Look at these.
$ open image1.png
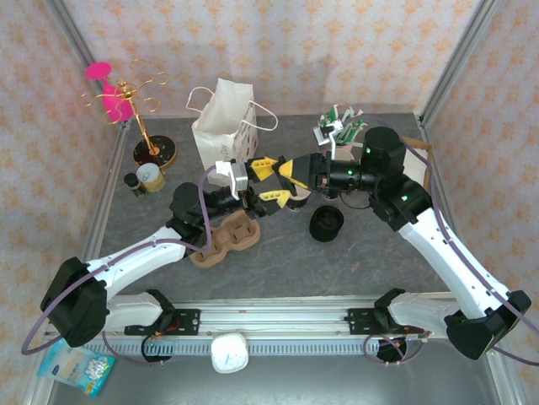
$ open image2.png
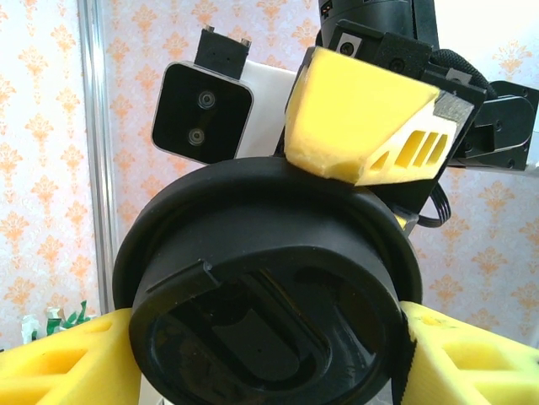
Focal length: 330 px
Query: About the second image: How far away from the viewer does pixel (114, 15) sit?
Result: 72.7 cm
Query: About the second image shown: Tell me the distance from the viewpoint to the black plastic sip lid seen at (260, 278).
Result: 7.0 cm
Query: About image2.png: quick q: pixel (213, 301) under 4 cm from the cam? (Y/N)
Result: N
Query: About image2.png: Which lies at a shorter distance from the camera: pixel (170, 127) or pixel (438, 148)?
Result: Pixel (438, 148)
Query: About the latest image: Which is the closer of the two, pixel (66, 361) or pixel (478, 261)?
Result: Pixel (66, 361)
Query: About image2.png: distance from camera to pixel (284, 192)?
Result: 7.4 cm
